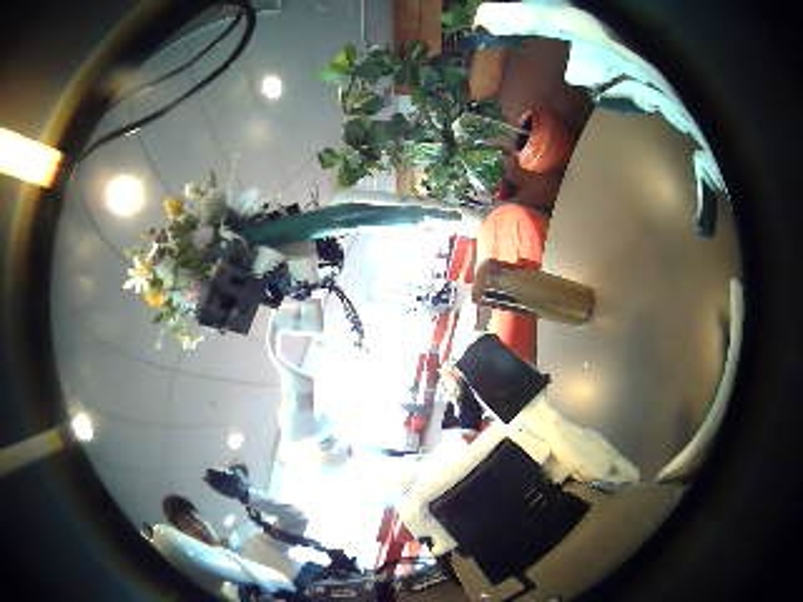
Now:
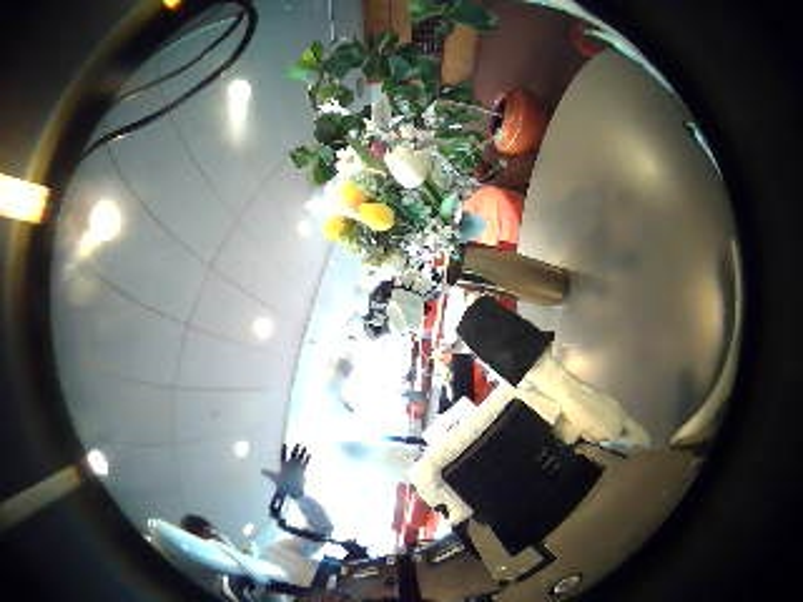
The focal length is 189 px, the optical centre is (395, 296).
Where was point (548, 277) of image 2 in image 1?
[570, 296]
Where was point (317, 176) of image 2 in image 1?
[342, 179]
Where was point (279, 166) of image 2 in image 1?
[303, 168]
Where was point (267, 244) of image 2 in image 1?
hidden
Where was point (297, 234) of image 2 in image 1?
hidden
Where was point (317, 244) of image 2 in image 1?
hidden
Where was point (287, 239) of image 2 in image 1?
hidden
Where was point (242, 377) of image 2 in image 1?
[244, 371]
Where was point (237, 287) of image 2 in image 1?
hidden
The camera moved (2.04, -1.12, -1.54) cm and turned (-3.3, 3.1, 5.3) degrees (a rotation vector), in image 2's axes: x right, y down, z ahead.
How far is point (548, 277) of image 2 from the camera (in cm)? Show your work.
Match in image 1: (570, 296)
Lens distortion: too large to triangulate
Depth ≈ 33.5 cm
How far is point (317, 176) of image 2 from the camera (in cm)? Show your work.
Match in image 1: (342, 179)
Lens distortion: too large to triangulate
Depth ≈ 132.2 cm
